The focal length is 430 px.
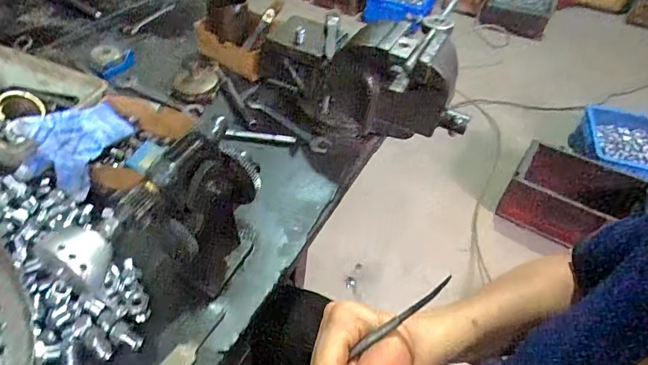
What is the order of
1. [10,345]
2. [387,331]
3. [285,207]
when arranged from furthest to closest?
[285,207]
[10,345]
[387,331]

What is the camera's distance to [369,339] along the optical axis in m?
0.287

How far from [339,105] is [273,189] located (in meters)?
0.177

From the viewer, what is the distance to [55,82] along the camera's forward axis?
0.624 metres

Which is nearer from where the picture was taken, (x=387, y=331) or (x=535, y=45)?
(x=387, y=331)

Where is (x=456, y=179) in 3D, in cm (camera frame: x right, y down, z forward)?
(57.1, -1.3, 192.1)

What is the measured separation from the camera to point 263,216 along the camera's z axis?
54.8 cm

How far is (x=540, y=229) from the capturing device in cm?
138.5

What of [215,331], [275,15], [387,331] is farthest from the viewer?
[275,15]

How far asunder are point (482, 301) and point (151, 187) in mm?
289

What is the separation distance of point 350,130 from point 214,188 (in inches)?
12.87

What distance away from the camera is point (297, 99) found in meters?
0.684

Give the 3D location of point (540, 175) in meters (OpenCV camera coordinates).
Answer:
(0.687, -0.021, 1.439)

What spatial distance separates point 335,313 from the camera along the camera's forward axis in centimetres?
29.9

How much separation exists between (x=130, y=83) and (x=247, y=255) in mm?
408

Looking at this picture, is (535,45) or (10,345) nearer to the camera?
(10,345)

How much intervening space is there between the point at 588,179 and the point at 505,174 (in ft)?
1.702

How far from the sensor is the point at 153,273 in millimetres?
455

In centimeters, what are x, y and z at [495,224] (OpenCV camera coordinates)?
(51.7, 12.8, 135.3)

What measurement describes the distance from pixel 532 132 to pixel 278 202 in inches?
70.97

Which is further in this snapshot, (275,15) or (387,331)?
(275,15)

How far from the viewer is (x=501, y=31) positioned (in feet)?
7.250

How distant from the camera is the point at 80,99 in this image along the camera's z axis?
62.7cm
